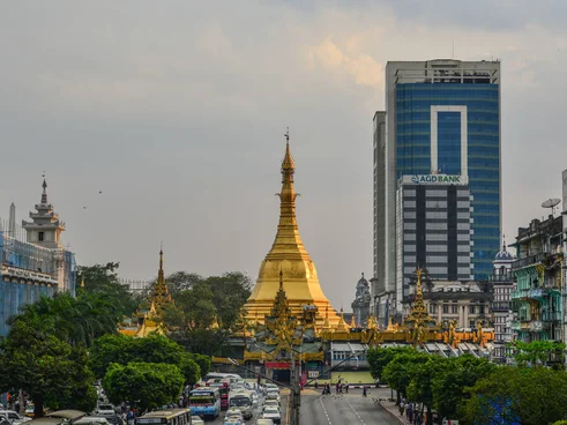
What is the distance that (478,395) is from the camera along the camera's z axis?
74828 mm

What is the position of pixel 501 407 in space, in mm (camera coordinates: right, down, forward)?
(10748, 9582, 71771)

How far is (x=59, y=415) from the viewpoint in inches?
2964

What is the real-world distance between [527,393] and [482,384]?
4579 mm

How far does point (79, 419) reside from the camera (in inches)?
2945

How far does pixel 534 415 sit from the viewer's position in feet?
229

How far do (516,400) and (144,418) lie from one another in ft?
64.5

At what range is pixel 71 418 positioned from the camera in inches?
2932

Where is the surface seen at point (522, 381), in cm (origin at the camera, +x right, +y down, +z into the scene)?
(1163, 823, 7090)

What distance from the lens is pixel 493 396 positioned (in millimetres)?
72018

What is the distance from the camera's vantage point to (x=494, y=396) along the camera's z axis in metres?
71.9

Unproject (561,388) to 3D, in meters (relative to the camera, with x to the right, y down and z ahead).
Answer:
(13.24, 8.38, 69.35)

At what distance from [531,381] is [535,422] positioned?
1.93 meters

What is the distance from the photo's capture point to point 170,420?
77.3 m

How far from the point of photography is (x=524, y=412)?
7003 centimetres
